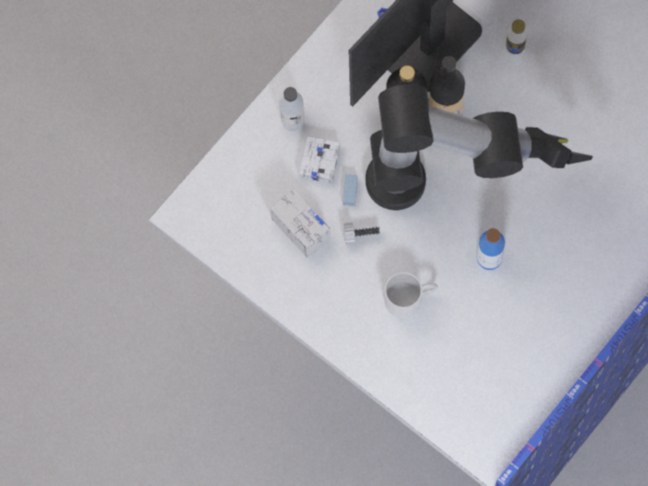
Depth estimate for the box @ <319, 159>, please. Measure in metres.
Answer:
The box @ <319, 159> sits about 4.92 metres away.
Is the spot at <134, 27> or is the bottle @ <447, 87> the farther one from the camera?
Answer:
It would be the spot at <134, 27>.
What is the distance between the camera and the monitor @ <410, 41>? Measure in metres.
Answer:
Looks like 4.91 metres.
